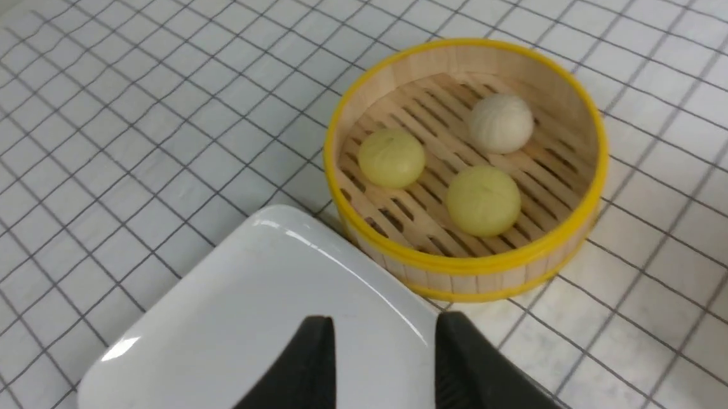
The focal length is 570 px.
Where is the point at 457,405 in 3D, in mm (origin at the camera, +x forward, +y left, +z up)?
(96, -15, -33)

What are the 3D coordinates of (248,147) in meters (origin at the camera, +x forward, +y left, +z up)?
(0.592, 0.119, 0.059)

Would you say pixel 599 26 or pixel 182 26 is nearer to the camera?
pixel 599 26

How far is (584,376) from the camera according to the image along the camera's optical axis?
1.367 ft

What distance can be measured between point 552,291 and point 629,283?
0.058 m

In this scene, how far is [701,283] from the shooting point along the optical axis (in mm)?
439

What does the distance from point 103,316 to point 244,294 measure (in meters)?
0.132

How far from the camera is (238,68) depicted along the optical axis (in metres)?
0.664

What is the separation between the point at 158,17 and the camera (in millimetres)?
745

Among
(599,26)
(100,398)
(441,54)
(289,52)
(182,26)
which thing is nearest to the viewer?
(100,398)

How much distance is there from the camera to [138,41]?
724mm

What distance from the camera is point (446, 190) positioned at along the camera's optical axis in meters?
0.486

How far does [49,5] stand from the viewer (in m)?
0.804

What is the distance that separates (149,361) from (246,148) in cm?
22.9

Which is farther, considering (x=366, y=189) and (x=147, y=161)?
(x=147, y=161)

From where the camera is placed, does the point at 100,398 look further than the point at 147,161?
No

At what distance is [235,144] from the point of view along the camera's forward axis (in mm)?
598

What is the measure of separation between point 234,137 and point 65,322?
0.774 ft

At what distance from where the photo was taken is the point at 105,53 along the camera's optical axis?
2.369ft

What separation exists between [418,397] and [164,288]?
24.7 cm

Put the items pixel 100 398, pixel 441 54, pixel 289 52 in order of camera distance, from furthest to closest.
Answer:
pixel 289 52 > pixel 441 54 > pixel 100 398

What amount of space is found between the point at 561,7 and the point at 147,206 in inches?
19.04

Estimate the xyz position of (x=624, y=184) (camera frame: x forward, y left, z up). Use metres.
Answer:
(0.497, -0.223, 0.017)
